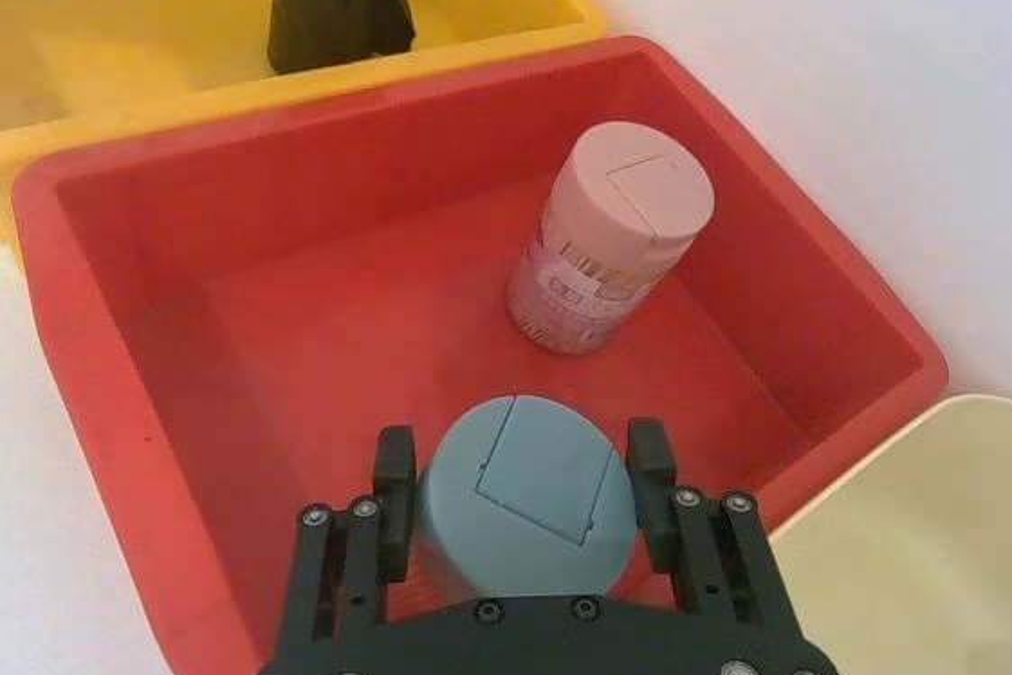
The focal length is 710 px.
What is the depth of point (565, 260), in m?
0.236
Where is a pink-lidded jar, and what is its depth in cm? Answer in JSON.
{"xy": [632, 197], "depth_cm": 22.0}
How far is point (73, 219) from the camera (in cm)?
19.0
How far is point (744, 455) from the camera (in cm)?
27.4
